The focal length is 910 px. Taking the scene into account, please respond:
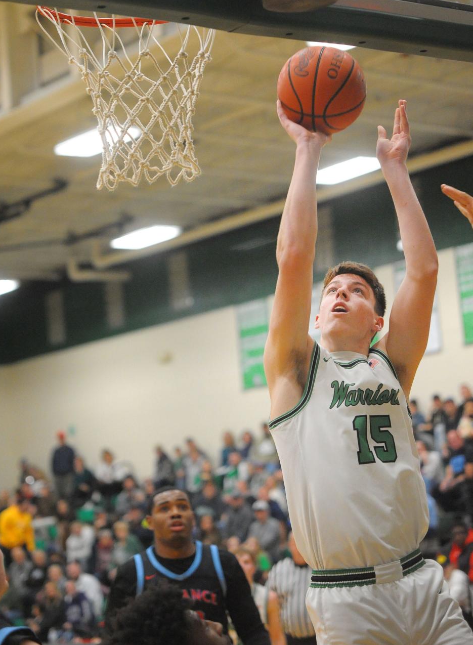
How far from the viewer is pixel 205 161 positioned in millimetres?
13779

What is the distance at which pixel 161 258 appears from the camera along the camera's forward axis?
1802 centimetres

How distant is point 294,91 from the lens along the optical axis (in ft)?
9.84

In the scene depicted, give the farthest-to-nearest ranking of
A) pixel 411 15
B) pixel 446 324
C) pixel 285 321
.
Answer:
pixel 446 324, pixel 411 15, pixel 285 321

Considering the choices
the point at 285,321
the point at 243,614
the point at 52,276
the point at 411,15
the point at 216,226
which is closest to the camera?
the point at 285,321

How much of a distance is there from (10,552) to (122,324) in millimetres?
5537

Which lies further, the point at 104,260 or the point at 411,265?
the point at 104,260

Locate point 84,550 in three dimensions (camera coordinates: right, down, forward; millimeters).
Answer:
(-2467, 3709, 14743)

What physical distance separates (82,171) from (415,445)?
38.1 ft

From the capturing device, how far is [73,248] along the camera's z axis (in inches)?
721

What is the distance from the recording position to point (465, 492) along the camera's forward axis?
11.1 meters

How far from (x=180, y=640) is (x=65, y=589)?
11.4 metres

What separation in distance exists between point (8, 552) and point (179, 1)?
1398 cm

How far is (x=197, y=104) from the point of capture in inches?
461

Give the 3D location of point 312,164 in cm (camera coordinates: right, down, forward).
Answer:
(24, -49, 280)

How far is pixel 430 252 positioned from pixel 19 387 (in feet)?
63.1

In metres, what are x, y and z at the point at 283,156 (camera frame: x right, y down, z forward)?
(0.71, -2.53, 13.76)

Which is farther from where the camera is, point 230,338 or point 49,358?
point 49,358

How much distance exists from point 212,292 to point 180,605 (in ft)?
49.7

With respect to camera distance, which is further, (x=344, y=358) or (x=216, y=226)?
(x=216, y=226)

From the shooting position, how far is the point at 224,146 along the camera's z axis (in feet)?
43.3

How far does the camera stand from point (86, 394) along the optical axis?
64.8 ft

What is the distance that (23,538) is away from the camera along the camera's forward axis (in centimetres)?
1597
